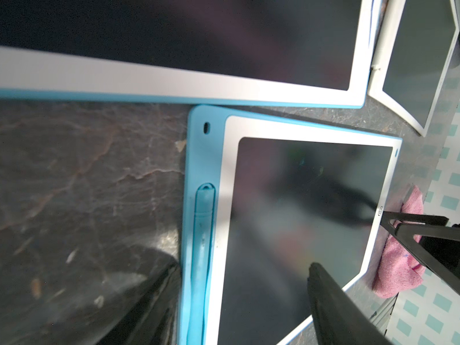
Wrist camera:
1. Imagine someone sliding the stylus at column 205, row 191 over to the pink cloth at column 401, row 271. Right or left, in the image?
right
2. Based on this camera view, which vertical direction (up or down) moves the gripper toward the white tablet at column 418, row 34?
up
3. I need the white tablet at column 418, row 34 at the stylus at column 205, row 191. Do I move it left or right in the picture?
left
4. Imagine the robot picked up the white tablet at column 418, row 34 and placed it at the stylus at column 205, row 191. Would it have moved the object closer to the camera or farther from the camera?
closer
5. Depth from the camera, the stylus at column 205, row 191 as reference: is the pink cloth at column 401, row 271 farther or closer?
farther
